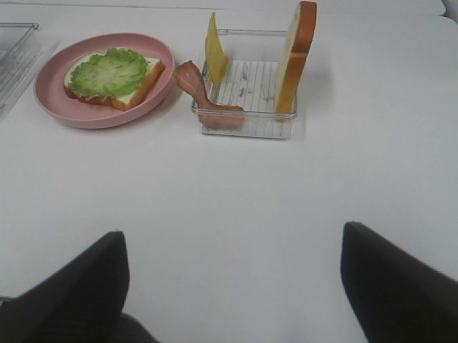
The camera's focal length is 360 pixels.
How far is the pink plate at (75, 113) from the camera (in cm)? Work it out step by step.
True size ≈ 19.9 cm
Edges: (36, 98), (174, 64)
Size in pixels = √((174 − 36)² + (98 − 64)²) = 142 px
Distance from the camera = focal length × true size ÷ size in pixels = 360 × 19.9 ÷ 142 = 50.5 cm
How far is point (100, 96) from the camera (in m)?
0.501
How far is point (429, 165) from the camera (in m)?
0.432
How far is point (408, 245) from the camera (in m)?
0.366
